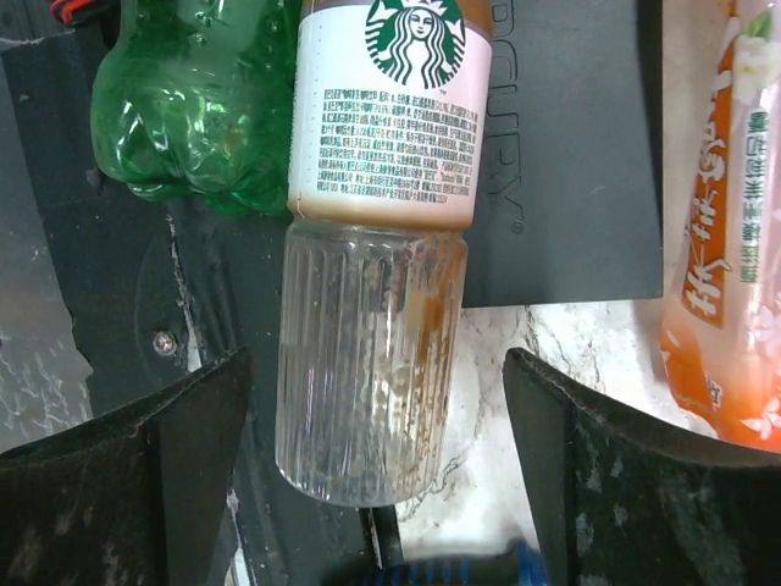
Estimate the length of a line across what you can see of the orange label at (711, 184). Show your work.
True size ≈ 6.9 cm
Endpoints: (703, 320), (719, 63)
Size in the image = √((719 − 703)² + (320 − 63)²) = 257 px
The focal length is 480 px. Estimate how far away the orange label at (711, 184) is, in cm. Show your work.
Distance from the camera = focal length × true size ÷ size in the image = 480 × 6.9 ÷ 257 = 12.9 cm
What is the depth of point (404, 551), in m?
0.214
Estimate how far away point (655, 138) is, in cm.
14.7
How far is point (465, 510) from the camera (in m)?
0.206
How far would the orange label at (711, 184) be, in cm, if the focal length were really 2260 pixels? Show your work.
Distance from the camera = focal length × true size ÷ size in the image = 2260 × 6.9 ÷ 257 = 60.7 cm
